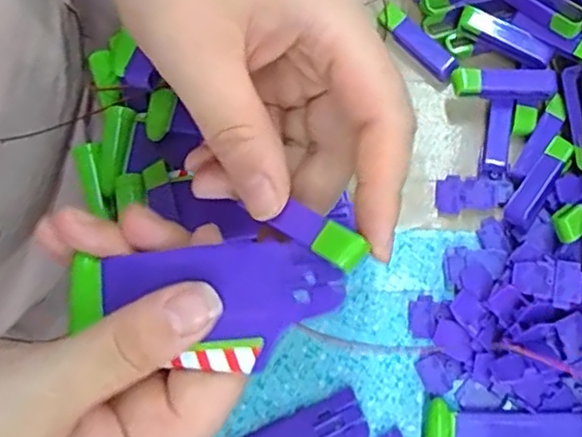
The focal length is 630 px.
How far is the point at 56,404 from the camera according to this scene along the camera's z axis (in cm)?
18.2

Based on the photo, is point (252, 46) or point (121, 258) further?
point (121, 258)

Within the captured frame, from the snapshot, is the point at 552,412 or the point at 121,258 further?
the point at 552,412

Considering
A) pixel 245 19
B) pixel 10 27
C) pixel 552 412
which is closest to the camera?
pixel 245 19

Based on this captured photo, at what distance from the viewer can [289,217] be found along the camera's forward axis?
196 mm

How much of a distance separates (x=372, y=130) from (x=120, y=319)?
0.295 ft

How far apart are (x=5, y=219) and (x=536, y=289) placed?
241 mm

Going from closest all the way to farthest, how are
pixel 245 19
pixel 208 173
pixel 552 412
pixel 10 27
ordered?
pixel 245 19
pixel 208 173
pixel 552 412
pixel 10 27

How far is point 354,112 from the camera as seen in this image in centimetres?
18.2

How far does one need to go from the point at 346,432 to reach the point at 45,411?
11.9 centimetres

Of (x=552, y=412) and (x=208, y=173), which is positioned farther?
(x=552, y=412)

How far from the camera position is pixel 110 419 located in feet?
0.64

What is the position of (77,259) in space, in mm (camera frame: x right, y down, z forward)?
(-67, 12, 219)

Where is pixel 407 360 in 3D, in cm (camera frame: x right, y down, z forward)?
(4.9, 5.8, 26.6)

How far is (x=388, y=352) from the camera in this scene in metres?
0.27

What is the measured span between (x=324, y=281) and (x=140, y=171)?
112mm

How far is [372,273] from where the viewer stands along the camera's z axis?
276 millimetres

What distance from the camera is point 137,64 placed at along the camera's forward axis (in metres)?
0.27

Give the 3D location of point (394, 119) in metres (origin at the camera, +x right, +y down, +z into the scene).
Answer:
(0.029, -0.028, 0.176)

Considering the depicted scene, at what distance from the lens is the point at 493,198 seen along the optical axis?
0.887 ft

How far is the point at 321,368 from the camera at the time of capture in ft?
0.89

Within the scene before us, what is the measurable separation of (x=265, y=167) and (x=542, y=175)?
13.7cm

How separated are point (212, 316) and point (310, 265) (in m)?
0.03
